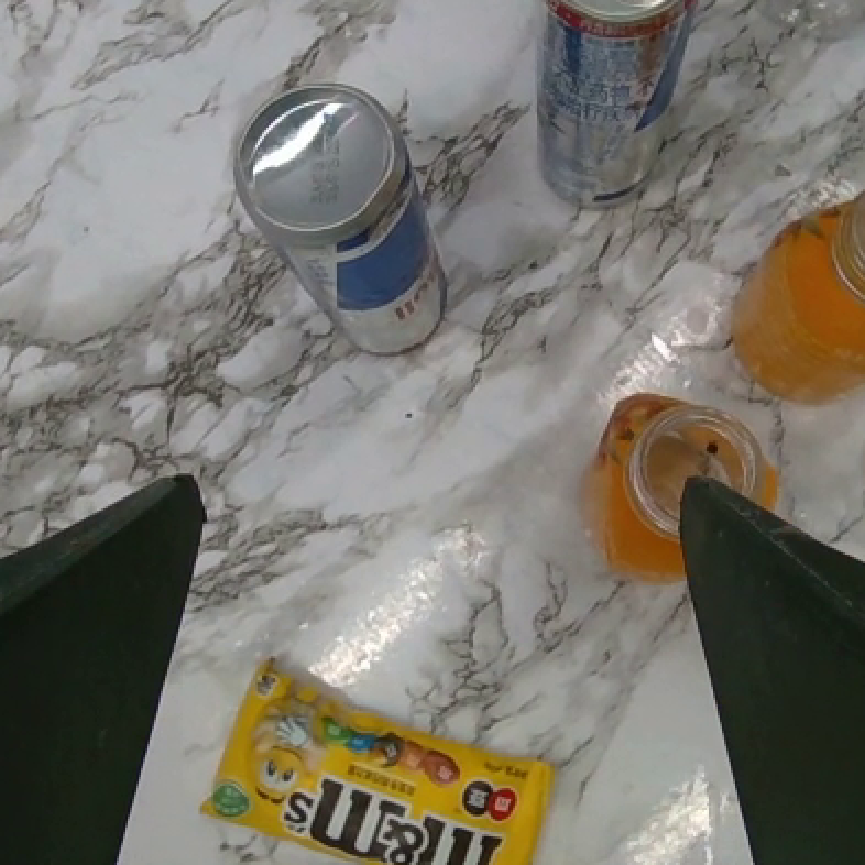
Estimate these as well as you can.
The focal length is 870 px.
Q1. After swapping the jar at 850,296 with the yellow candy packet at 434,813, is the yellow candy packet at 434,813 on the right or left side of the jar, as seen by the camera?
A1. Right

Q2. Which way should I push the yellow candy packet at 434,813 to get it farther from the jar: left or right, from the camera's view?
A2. Left

